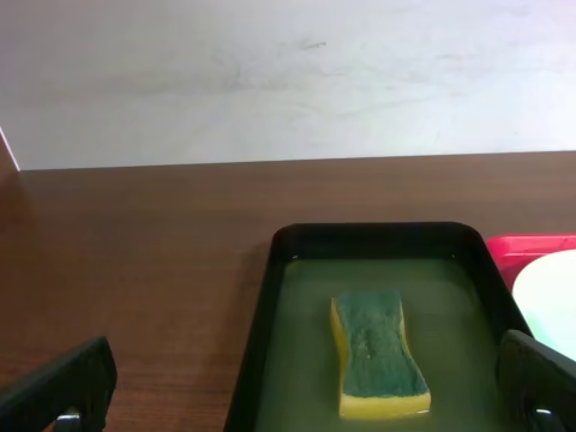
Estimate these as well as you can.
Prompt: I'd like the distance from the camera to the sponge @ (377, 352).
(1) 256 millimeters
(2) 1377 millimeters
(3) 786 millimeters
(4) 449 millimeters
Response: (1)

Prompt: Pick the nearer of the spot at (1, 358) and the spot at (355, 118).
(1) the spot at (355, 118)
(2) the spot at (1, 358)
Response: (2)

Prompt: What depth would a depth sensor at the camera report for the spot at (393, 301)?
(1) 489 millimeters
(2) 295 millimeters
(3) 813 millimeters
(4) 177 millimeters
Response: (2)

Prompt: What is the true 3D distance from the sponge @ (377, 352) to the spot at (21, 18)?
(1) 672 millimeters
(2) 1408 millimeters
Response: (1)

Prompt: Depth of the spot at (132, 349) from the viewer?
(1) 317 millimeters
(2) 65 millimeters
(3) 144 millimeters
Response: (1)

